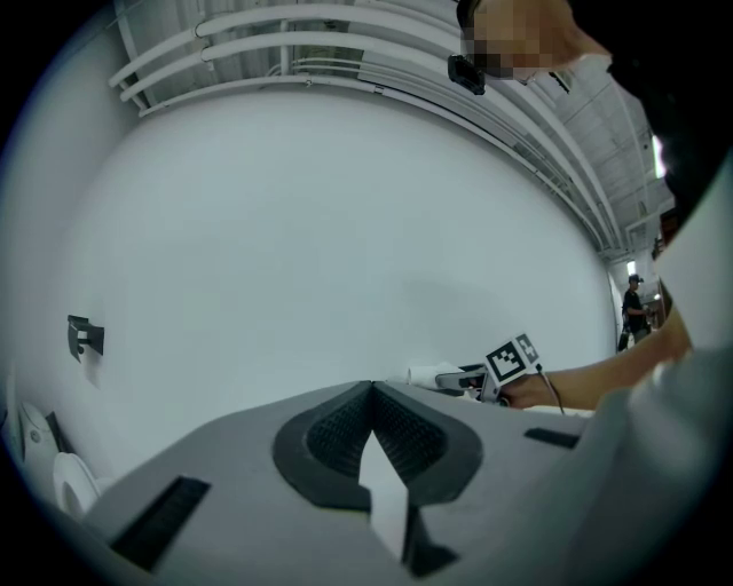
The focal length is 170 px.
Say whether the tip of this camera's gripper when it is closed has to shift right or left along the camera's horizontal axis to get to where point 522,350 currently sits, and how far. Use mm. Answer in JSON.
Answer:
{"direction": "right", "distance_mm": 246}

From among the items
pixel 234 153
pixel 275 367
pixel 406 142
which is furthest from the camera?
pixel 406 142

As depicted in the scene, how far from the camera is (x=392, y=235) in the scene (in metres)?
0.48

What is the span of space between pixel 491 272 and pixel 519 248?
11.51 inches

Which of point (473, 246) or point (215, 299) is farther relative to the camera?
point (473, 246)

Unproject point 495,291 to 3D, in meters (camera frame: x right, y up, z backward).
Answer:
(0.445, 0.008, -0.522)

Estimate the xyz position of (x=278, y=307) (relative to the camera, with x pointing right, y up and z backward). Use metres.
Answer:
(-0.202, -0.032, -0.367)

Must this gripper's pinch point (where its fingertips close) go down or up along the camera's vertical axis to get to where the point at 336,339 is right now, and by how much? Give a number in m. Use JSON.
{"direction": "down", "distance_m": 0.050}

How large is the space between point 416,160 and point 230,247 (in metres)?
0.74

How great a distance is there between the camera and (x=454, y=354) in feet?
1.42

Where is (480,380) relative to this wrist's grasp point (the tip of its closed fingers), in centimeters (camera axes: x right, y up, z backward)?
(19.9, -10.7, -15.5)

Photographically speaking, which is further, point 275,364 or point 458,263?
point 458,263

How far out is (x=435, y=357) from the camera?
1.379ft

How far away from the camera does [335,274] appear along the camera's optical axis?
0.41 m

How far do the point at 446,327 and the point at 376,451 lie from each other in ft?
1.19

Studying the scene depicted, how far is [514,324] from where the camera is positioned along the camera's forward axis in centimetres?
51.5

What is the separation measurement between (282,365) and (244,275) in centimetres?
23.2

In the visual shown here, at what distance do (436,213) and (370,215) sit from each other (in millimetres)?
244

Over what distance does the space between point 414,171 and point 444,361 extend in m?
0.68

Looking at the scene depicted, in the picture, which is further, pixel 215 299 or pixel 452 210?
pixel 452 210

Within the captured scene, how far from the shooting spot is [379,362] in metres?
0.39

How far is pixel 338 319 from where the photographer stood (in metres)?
0.39

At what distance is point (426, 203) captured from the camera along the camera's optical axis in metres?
0.54

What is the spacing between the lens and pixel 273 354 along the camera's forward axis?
342 millimetres

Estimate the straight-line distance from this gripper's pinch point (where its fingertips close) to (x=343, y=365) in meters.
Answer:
0.29

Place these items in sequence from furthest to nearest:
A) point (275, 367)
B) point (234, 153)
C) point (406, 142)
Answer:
point (406, 142) > point (234, 153) > point (275, 367)

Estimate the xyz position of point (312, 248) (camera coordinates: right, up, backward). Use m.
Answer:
(-0.140, 0.112, -0.416)
